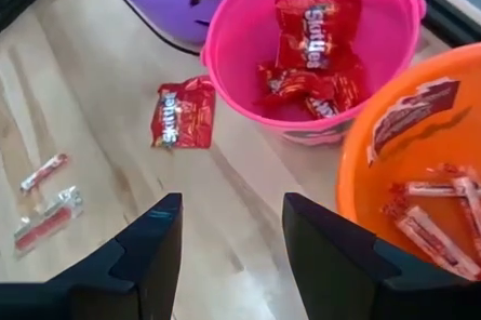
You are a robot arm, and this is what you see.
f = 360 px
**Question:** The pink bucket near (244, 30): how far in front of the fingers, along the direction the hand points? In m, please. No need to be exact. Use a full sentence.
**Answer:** The along-axis distance from the fingertips to the pink bucket near (244, 30) works out to 0.23 m.

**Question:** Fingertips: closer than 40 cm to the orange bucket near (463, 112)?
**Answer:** Yes.

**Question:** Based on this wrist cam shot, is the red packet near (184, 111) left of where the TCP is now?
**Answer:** Yes.

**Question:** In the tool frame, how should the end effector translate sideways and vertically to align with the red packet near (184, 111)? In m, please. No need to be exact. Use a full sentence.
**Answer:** It's 0.04 m left and 0.04 m down in the gripper's frame.

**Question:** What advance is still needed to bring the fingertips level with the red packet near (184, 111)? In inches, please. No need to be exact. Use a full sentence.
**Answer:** The axial distance from the jaws to the red packet near (184, 111) is 11 in.

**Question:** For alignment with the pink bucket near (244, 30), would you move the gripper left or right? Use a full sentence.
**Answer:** Horizontally, the pink bucket near (244, 30) is offset from the gripper to the right.

